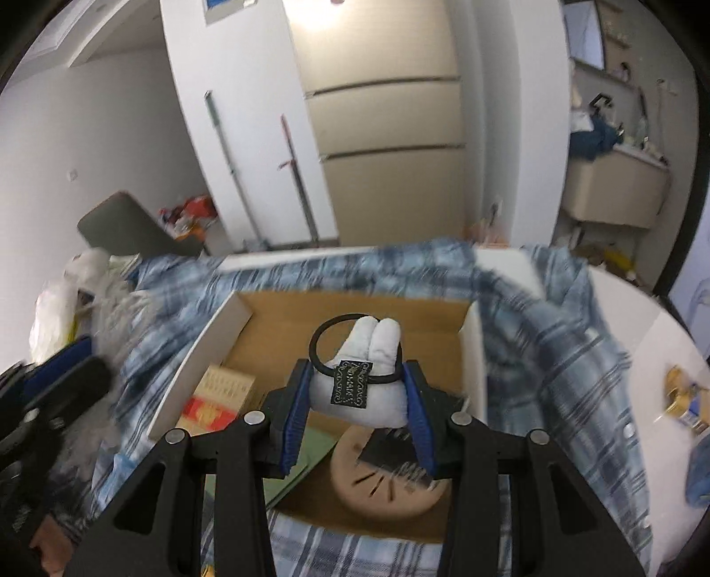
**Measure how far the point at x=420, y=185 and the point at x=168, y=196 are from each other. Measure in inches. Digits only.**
111.7

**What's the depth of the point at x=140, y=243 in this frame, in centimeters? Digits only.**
77.4

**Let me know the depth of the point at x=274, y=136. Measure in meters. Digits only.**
1.284

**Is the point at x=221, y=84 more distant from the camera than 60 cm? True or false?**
true

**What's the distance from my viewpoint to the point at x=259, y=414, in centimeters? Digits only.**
7.8

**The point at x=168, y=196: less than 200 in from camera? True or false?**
true

